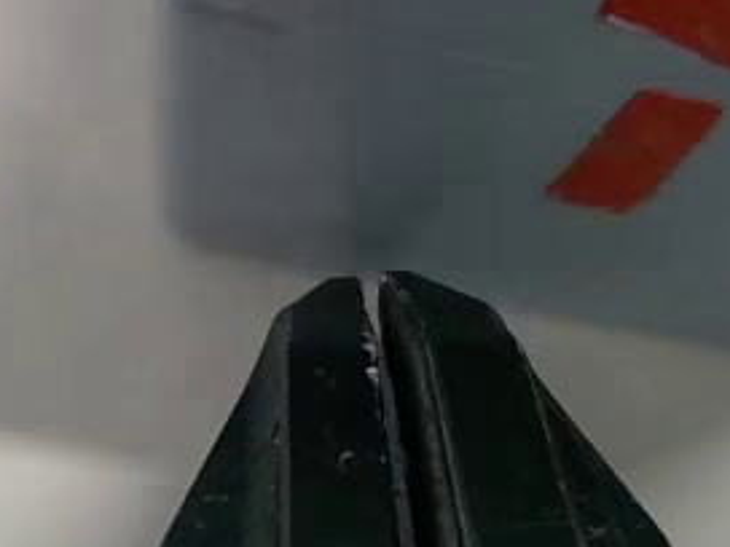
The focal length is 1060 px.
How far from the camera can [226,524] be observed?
6.6cm

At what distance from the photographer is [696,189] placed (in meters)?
0.083

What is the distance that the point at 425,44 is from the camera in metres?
0.071

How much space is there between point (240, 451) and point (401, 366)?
0.015 meters

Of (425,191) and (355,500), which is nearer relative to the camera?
(355,500)

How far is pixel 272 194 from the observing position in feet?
0.299

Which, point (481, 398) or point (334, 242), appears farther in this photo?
point (334, 242)

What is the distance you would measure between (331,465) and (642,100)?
0.032 m

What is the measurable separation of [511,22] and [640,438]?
0.052 metres

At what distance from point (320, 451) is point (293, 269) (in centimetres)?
3.7

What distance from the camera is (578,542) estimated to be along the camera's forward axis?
0.064m

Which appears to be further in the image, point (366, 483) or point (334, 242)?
point (334, 242)

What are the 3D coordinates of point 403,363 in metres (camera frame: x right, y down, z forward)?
(0.003, 0.007, 0.079)

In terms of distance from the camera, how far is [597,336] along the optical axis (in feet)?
0.350

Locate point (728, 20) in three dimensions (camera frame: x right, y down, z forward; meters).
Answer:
(0.022, -0.016, 0.066)

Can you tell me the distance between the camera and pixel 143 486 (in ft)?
0.313

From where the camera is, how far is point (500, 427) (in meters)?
0.071

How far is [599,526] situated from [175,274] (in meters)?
0.053

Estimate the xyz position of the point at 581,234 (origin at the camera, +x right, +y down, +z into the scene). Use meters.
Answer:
(0.018, -0.003, 0.091)

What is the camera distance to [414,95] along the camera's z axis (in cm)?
7.5
